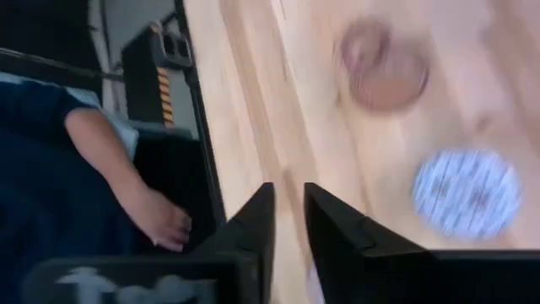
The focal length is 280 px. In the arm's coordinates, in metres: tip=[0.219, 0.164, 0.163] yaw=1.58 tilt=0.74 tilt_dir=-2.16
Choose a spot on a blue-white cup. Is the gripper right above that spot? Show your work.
Blue-white cup: pixel (467, 193)
Where the gripper would land: (400, 177)
Error right in the image ≈ 0.051 m
Error up in the image ≈ -0.008 m
Image right, in the arm's axes = (cos(yaw), sin(yaw)) = (cos(1.58), sin(1.58)) = (-0.009, 1.000)
Image up, in the arm's axes = (-sin(yaw), cos(yaw)) = (-1.000, -0.009)
Move = error right × image right + error up × image up = 0.051 × (-0.009, 1.000) + (-0.008) × (-1.000, -0.009) = (0.008, 0.051) m
Target = tip + move = (0.219, 0.164) + (0.008, 0.051) = (0.227, 0.215) m
Length of the move = √(0.008² + 0.051²) = 0.052 m
Lined up (within 0.02 m)? 0.052 ≥ 0.02, so no
